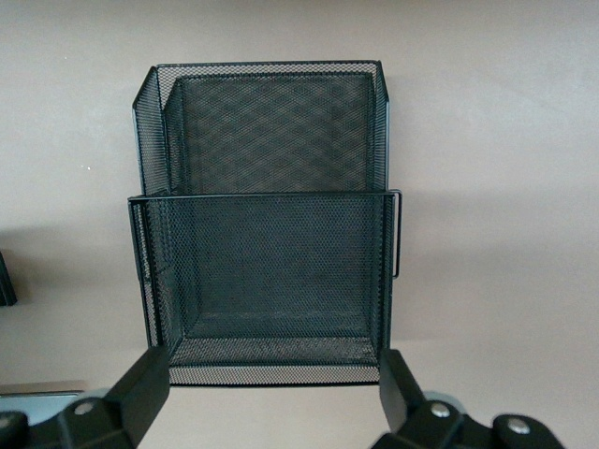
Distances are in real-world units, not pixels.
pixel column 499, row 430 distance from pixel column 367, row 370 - 0.317 metres
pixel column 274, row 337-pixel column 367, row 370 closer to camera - Pixel column 367, row 370
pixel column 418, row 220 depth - 0.484 metres
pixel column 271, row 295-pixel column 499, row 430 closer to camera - Pixel column 499, row 430
